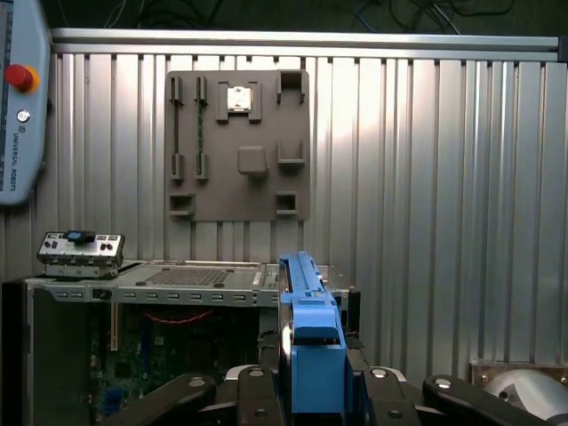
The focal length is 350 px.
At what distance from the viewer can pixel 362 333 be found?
523 mm

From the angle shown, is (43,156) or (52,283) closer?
(52,283)

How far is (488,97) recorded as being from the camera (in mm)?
524

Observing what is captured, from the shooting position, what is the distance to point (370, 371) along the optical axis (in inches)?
4.52

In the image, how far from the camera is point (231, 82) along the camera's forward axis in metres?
0.505

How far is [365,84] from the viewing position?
52.1cm

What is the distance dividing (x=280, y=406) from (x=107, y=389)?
1.720 ft

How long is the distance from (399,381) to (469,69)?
547 mm

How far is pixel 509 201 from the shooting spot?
524mm

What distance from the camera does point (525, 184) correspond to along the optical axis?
52.5 centimetres

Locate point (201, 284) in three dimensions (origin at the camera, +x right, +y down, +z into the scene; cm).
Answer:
(-8.7, 7.5, 36.9)

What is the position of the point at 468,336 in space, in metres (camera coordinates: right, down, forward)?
(0.279, 0.187, 0.526)

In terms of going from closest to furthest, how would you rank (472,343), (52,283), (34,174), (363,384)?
1. (363,384)
2. (52,283)
3. (34,174)
4. (472,343)

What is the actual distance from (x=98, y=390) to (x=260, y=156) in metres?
0.422

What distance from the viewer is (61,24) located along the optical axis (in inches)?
53.17

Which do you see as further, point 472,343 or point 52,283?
point 472,343

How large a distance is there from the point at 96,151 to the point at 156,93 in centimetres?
12.3

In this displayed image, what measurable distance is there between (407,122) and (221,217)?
30.9 centimetres

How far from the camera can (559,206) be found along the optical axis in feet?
1.725

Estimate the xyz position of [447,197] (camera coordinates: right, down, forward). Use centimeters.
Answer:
(24.4, -2.2, 52.3)

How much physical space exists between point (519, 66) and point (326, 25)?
98.1cm

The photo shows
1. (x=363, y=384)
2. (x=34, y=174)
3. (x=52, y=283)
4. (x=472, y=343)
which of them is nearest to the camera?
(x=363, y=384)
